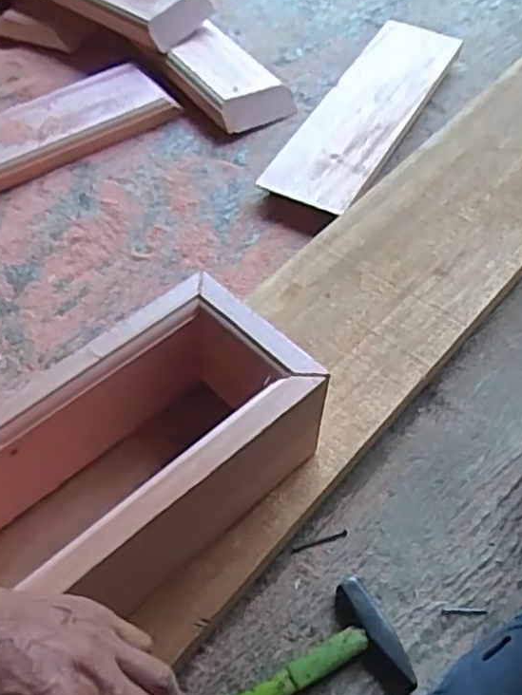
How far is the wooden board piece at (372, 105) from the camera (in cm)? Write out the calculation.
Endpoints: (435, 31), (297, 203)
Real span: about 27.6 cm
Apparent span = sqrt((435 - 297)^2 + (203 - 31)^2) = 221 px
Focal length: about 650 px
Distance from the camera = focal length * real span / apparent span = 650 * 27.6 / 221 = 81.2 cm
